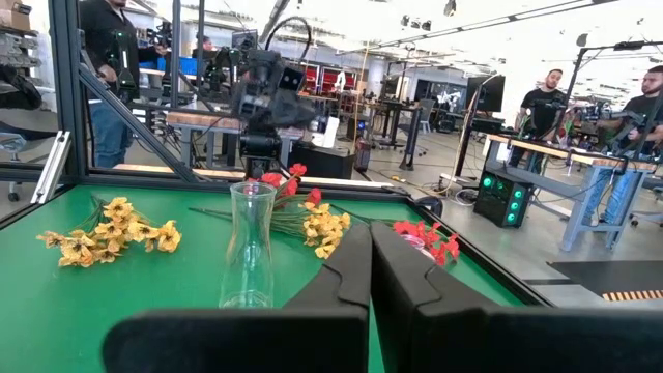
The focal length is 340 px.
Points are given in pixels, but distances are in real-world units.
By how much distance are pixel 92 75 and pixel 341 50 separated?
467.5 cm

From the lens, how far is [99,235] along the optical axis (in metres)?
0.452

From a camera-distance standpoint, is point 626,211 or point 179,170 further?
point 626,211

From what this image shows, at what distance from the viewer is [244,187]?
352 mm

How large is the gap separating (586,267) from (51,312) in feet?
11.418

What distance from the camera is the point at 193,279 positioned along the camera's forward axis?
0.434 m

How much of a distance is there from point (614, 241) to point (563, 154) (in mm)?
1173

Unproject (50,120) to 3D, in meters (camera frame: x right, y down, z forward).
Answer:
(-3.045, -0.694, 3.610)

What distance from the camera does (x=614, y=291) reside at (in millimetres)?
2445

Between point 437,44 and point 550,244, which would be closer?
point 550,244

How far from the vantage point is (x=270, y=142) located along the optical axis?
710mm

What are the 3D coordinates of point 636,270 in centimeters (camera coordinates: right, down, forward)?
(261.2, 73.7, 285.1)

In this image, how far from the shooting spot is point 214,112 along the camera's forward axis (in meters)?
2.460

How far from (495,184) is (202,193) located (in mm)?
3610

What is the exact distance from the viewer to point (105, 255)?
452 millimetres

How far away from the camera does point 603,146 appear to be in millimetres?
3125

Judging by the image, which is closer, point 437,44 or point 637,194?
point 637,194

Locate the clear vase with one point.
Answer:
(249, 244)
